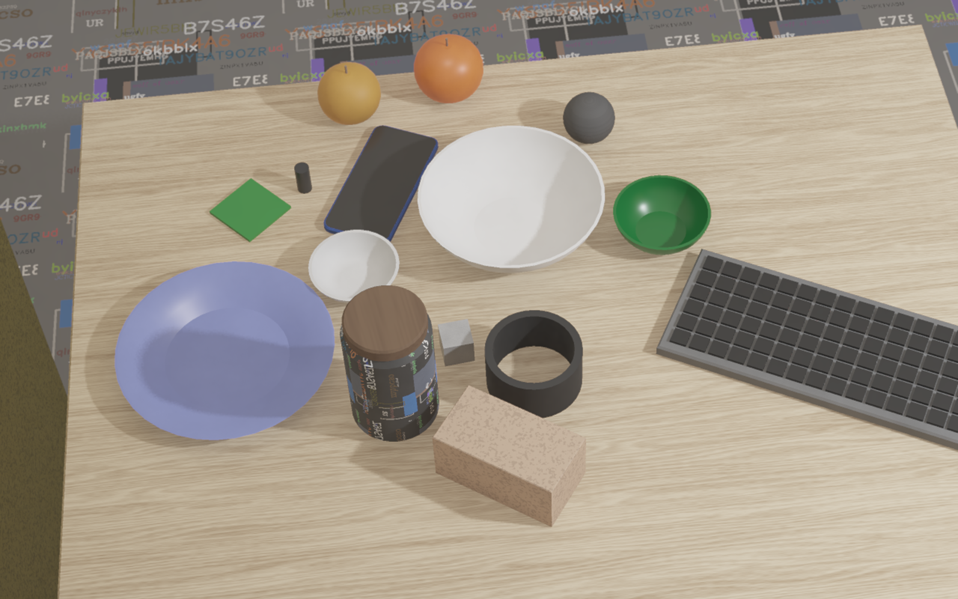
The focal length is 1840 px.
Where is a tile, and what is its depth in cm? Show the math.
Pixel: (250, 210)
Endpoints: (228, 227), (271, 192)
Apparent span = sqrt((271 - 228)**2 + (227 - 192)**2) = 55 px
Real span ~ 5.9 cm
Depth = focal length * real span / apparent span = 1840 * 5.9 / 55 = 197.4 cm
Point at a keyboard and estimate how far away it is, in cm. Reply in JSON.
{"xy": [818, 346], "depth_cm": 172.8}
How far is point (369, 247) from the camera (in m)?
1.82
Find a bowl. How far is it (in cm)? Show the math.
Pixel: (352, 263)
Endpoints: (312, 280), (393, 246)
Apparent span = sqrt((393 - 312)**2 + (280 - 246)**2) = 88 px
Real span ~ 8.6 cm
Depth = focal length * real span / apparent span = 1840 * 8.6 / 88 = 179.8 cm
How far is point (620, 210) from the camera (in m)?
1.83
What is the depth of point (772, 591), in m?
1.59
